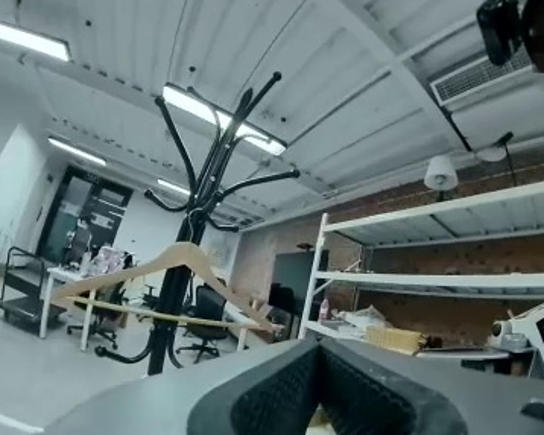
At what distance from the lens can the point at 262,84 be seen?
76.31 inches

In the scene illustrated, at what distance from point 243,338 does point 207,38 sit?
3082mm

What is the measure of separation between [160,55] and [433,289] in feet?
10.030

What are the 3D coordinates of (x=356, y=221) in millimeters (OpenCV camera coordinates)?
(647, 26, 1691)

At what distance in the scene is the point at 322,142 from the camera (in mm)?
2496

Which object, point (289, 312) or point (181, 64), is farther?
point (289, 312)

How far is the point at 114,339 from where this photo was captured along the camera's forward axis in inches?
99.32

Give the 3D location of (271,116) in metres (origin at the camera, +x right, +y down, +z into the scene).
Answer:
(-0.027, -1.049, 2.305)

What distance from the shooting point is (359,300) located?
6.835 feet

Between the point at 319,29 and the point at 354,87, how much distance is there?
1.767 ft

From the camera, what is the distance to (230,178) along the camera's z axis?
4.134 metres

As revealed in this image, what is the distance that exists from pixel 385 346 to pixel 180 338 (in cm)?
354.6

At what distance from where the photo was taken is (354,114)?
195.8 centimetres

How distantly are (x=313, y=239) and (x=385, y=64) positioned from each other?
96.26 inches

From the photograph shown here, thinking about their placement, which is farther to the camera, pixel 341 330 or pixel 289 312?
pixel 289 312

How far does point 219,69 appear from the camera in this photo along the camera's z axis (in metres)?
1.889

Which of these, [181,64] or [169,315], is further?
[181,64]

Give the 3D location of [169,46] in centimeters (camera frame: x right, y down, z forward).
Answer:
(-93.8, -148.6, 173.2)

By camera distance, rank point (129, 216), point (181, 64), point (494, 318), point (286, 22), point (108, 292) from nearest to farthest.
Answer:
point (494, 318) → point (286, 22) → point (181, 64) → point (108, 292) → point (129, 216)

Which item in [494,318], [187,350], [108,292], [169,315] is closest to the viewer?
[169,315]

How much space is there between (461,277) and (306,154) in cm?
228.5

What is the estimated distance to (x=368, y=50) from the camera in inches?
52.43

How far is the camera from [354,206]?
280.2 cm
